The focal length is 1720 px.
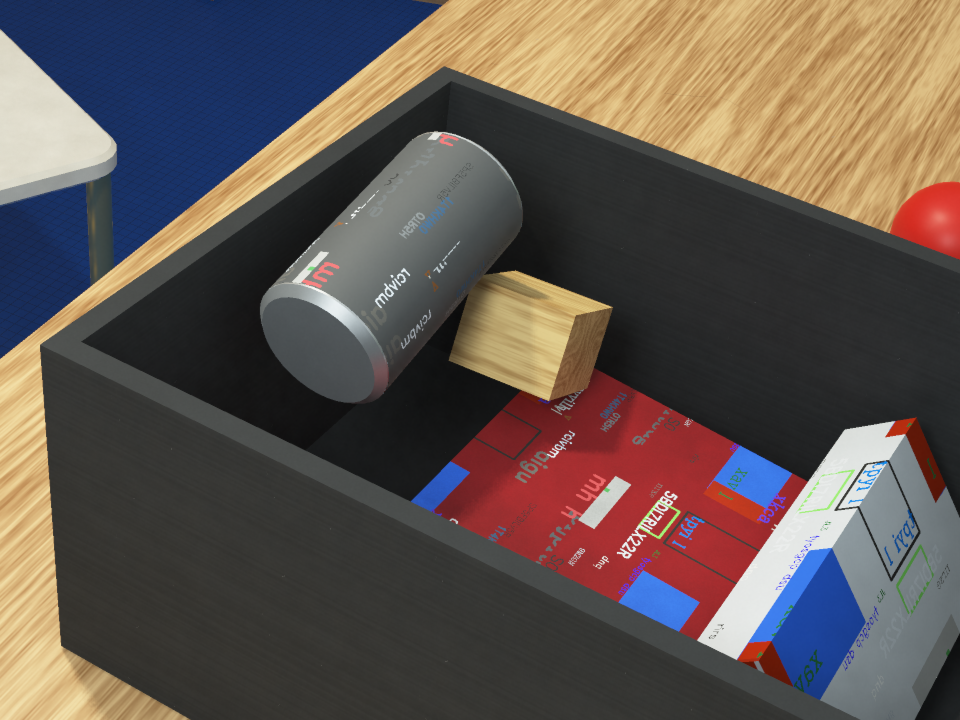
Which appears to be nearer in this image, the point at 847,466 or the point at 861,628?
the point at 861,628

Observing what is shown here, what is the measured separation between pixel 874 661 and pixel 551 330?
0.204 metres

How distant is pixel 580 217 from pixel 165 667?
30.7cm

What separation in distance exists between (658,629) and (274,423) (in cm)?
31.7

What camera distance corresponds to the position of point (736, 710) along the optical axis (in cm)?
56.9

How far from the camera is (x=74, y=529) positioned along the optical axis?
721mm

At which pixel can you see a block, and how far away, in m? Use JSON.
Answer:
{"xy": [530, 334], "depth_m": 0.793}

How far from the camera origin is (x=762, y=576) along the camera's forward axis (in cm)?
73.2

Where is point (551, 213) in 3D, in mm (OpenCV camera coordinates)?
(37, -75, 880)

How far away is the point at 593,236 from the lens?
2.865 ft

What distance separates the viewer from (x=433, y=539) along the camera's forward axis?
1.988 ft

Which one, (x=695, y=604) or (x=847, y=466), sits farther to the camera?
(x=847, y=466)

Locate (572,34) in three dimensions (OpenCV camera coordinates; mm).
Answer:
(70, -247, 1307)

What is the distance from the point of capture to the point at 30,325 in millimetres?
2388

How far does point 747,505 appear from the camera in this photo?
79.6cm

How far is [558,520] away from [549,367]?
0.237ft

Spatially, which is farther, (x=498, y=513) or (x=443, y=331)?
(x=443, y=331)

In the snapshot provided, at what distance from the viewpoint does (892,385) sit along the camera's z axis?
82.4 cm
